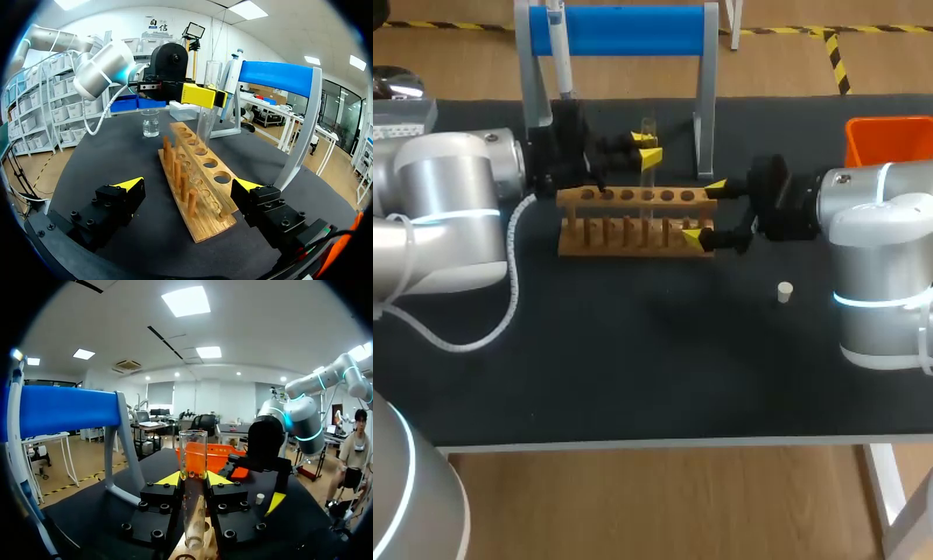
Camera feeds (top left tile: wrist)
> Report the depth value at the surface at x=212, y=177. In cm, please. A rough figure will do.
Approx. 14 centimeters.
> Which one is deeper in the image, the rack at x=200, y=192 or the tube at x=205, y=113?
The rack.
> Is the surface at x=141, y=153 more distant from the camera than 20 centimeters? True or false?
True.
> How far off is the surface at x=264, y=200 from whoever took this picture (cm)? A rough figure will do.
Approx. 6 centimeters.
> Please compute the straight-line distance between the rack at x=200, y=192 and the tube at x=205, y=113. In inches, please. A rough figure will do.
Approx. 5 inches.
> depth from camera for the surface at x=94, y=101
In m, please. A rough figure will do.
Approx. 1.33 meters.
